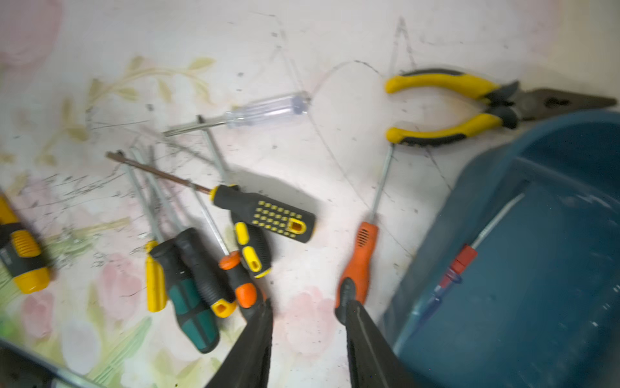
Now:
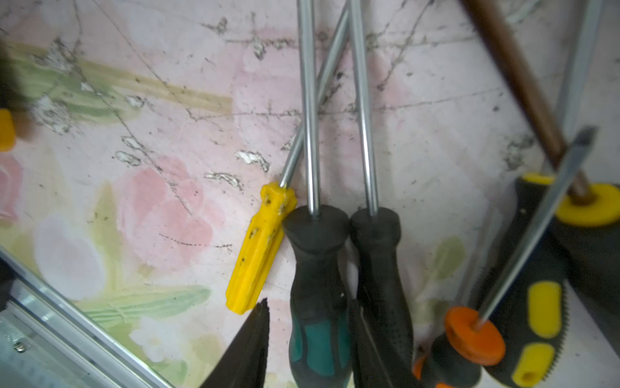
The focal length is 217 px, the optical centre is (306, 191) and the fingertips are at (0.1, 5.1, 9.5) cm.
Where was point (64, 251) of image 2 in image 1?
[77, 337]
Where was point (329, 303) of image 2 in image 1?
[175, 277]
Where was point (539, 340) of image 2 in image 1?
[244, 246]
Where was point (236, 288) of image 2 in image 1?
[149, 297]
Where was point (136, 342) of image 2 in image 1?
[125, 385]
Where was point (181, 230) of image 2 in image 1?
[128, 287]
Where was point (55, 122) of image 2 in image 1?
[65, 263]
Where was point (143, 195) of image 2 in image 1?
[108, 279]
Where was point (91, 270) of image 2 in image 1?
[92, 342]
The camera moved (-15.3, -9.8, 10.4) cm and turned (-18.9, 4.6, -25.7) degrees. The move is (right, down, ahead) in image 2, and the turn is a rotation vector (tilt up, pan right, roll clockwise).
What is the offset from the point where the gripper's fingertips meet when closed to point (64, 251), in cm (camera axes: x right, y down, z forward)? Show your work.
Match in image 1: (77, 337)
Lens distortion: small, but non-square pixels can throw off triangulation
Depth by eye ≈ 14.6 cm
Right of the camera ≈ -16.3 cm
Down from the camera ≈ 3.8 cm
From the fingertips = (right, down, depth) - fingertips = (-16.3, 3.8, 14.6) - (0.1, 5.1, 9.5) = (-16.4, -1.3, 5.1) cm
Between the fingers? no
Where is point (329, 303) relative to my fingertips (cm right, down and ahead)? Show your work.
Match in image 1: (175, 277)
Lens distortion: small
With the camera's turn undone = (175, 277) rotated by (18.9, -4.6, 25.7) degrees = (145, 137)
Parallax in x = 145 - 329 = -184 px
Pixels from centre = 145 - 306 = -161 px
Depth = (focal length × move right - pixels from centre × move ahead) / parallax = (217 × (-15.3) - (-161) × 10.4) / (-184) = (-3320.1 - (-1674.4)) / (-184) = -1645.7 / (-184) = 8.9 cm
Right of the camera ≈ 1.0 cm
Down from the camera ≈ 4.3 cm
From the fingertips = (right, down, depth) - fingertips = (1.0, 4.3, 8.9) - (0.1, 5.1, 9.5) = (0.9, -0.8, -0.6) cm
Between the fingers? yes
